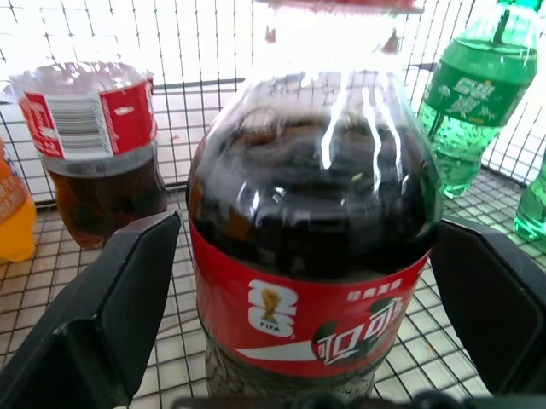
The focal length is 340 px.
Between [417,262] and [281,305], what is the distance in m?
0.03

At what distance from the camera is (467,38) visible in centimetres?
24.0

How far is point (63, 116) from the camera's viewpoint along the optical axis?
0.553 ft

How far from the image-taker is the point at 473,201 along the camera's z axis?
327mm

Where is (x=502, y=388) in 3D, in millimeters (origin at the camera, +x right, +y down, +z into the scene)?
(45, 36, 66)

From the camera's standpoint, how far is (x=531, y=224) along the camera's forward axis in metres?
0.27

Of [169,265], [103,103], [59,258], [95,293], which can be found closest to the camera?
[95,293]

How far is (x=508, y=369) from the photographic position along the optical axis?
65 mm

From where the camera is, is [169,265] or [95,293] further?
[169,265]

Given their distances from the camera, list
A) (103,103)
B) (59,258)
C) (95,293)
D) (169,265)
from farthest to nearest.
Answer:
1. (59,258)
2. (103,103)
3. (169,265)
4. (95,293)

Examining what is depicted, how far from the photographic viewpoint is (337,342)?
0.07m

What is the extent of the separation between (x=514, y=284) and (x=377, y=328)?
3.0 cm

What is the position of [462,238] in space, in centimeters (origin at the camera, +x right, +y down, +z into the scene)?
(4.5, 0.8, 8.0)

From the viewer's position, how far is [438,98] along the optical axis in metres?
0.26

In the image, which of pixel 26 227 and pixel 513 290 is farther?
pixel 26 227

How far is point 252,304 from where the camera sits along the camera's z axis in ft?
0.23

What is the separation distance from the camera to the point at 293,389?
8.3 centimetres

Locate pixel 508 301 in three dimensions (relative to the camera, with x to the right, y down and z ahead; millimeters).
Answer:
(46, 19, 66)

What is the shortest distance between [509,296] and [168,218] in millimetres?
81

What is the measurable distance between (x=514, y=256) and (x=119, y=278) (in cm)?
8.2

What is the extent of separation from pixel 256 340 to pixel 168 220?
39 mm

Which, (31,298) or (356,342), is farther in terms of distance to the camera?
(31,298)
